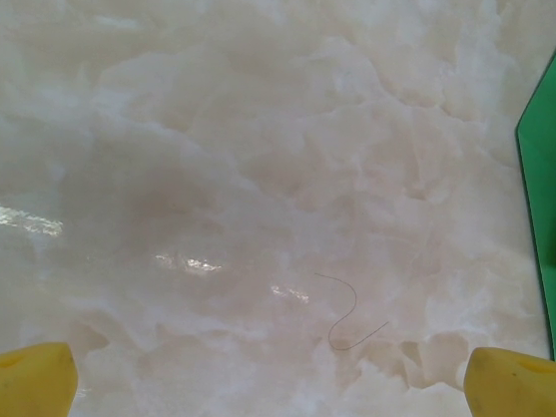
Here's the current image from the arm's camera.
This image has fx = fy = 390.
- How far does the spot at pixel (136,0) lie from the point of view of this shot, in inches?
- About 5.4 in
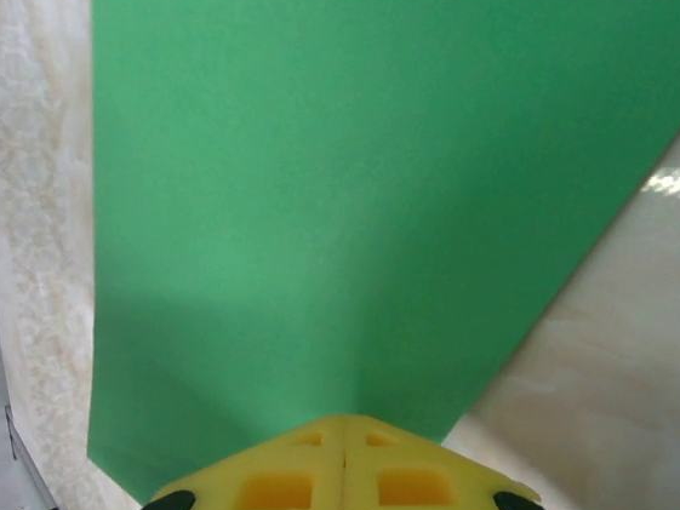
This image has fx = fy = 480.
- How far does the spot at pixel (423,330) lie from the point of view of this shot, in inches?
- About 4.0 in
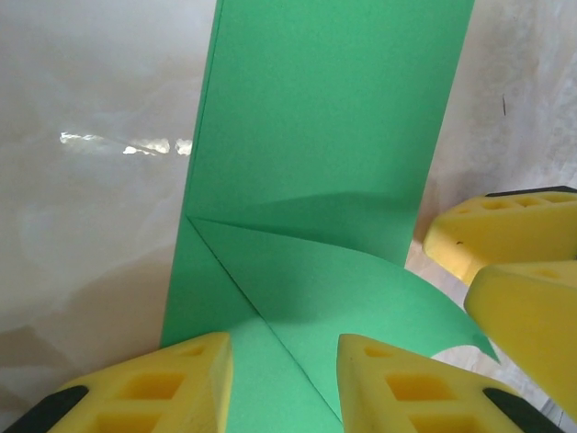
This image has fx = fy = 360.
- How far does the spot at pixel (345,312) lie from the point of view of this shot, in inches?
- About 4.8 in
